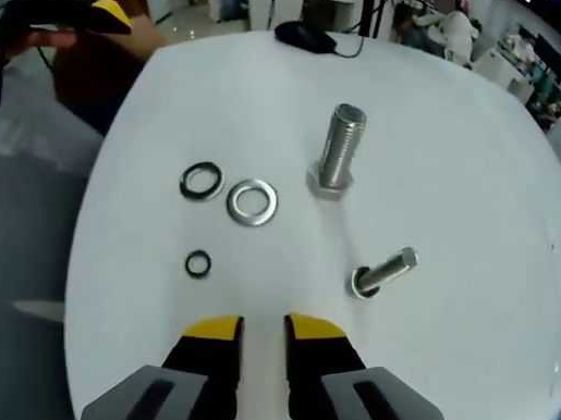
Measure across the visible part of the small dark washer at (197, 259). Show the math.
Physical size ≈ 1.9 cm
Opposite edges: (197, 249), (197, 278)
Size in pixels = 278 - 249 = 29 px
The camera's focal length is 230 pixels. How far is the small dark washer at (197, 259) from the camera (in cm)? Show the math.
Distance = focal length × physical size / size in pixels = 230 × 1.9 / 29 = 15.1 cm
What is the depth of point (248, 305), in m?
0.13
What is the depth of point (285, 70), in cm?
25.2
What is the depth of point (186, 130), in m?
0.21
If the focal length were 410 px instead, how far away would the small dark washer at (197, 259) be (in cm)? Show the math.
Distance = focal length × physical size / size in pixels = 410 × 1.9 / 29 = 26.9 cm
